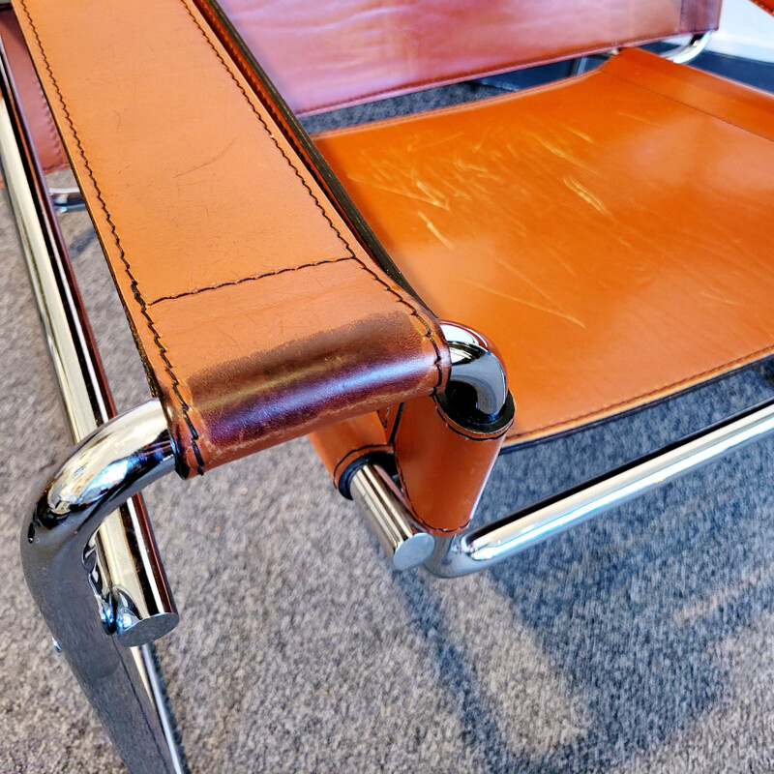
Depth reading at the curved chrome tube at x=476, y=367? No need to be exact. In this image, the depth of the curved chrome tube at x=476, y=367 is roughly 0.39 metres.
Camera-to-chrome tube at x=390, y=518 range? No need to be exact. The depth of the chrome tube at x=390, y=518 is 0.49 metres.
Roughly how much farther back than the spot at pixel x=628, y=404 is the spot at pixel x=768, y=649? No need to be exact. From the viewpoint, the spot at pixel x=768, y=649 is farther than the spot at pixel x=628, y=404 by approximately 0.20 metres.
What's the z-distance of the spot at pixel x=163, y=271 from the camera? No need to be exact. The range from the camera to the spot at pixel x=163, y=271 is 0.39 metres.
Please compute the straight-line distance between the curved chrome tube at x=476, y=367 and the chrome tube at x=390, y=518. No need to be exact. As the crow flies, the curved chrome tube at x=476, y=367 to the chrome tube at x=390, y=518 is 0.13 metres.
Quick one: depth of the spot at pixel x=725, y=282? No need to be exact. The estimated depth of the spot at pixel x=725, y=282 from the camera is 0.61 metres.
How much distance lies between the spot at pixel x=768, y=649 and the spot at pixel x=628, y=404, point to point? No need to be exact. From the spot at pixel x=768, y=649 to the spot at pixel x=628, y=404 it is 0.30 metres.
